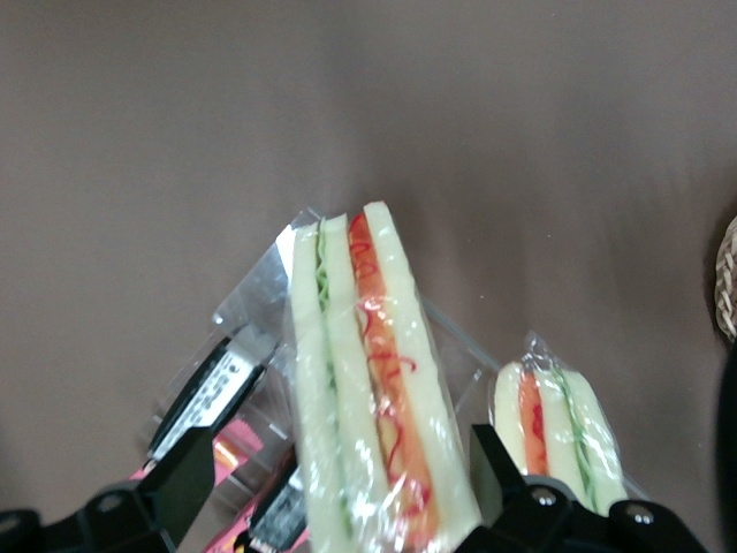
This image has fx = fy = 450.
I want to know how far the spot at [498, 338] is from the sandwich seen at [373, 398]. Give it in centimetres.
Between the spot at [498, 338] and the sandwich seen at [373, 398], the distance is 25.5 centimetres.

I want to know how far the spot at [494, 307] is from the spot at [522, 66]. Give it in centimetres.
Between the spot at [494, 307] and the spot at [522, 66], the distance is 19.6 centimetres.

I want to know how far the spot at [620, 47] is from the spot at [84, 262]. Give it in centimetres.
Between the spot at [620, 47] and the spot at [84, 262], the distance is 47.2 centimetres.

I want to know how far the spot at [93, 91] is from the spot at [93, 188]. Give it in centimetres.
Between the spot at [93, 91] and the spot at [93, 188], the distance is 7.7 centimetres.

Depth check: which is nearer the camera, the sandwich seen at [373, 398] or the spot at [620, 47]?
Of the spot at [620, 47] and the sandwich seen at [373, 398], the one nearer the lens is the sandwich seen at [373, 398].

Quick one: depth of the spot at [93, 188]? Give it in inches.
The spot at [93, 188] sits 14.3 inches from the camera.

